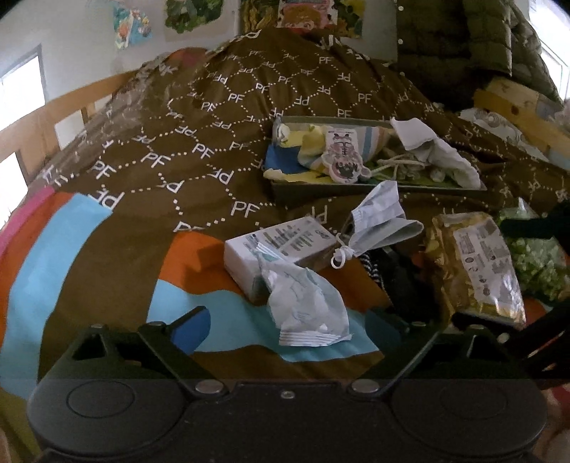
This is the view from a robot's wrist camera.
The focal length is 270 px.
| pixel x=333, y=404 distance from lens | 5.3 centimetres |
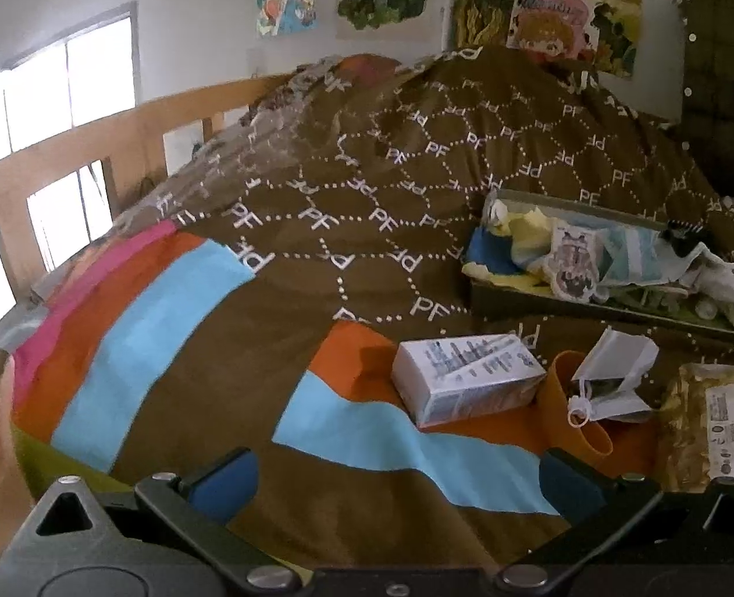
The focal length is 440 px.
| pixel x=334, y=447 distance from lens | 25.1 centimetres |
